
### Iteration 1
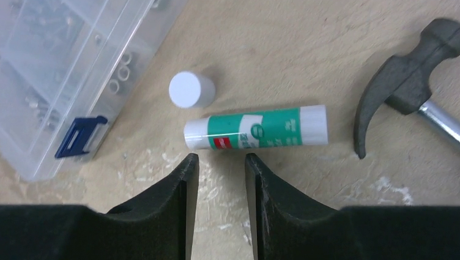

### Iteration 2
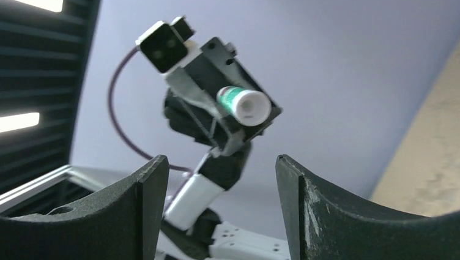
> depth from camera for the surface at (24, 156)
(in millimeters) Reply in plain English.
I'd say 2240 mm.
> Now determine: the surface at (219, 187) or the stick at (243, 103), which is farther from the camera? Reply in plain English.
The more distant is the surface at (219, 187).
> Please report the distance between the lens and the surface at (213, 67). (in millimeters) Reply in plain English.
The surface at (213, 67) sits about 268 mm away.
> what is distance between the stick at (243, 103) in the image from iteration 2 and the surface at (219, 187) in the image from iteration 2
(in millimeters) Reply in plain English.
About 295 mm.
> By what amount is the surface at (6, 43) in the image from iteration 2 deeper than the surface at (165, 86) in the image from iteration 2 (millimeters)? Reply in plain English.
By about 949 mm.
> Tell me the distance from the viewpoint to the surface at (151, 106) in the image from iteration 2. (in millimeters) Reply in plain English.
Somewhere near 812 mm.
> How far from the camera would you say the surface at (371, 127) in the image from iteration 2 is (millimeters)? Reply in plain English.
Depth: 703 mm.
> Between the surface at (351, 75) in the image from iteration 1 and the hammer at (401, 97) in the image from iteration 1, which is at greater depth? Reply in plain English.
I'd go with the surface at (351, 75) in the image from iteration 1.
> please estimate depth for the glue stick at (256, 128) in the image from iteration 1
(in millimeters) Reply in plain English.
The camera is 132 mm from the glue stick at (256, 128) in the image from iteration 1.
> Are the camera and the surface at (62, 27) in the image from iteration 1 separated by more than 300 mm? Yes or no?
No
